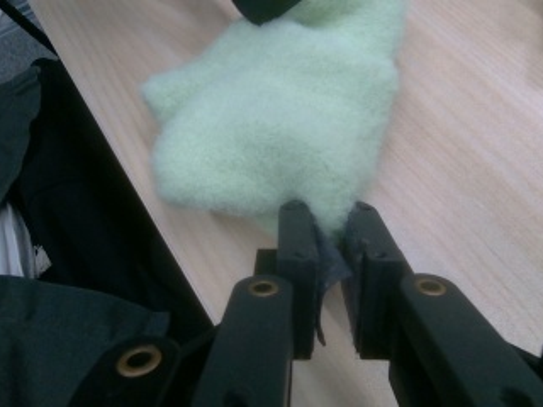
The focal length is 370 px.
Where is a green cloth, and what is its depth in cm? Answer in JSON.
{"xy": [270, 111], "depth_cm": 9.2}
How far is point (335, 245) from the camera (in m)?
0.087
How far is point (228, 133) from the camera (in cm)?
8.9
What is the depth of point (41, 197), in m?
0.228
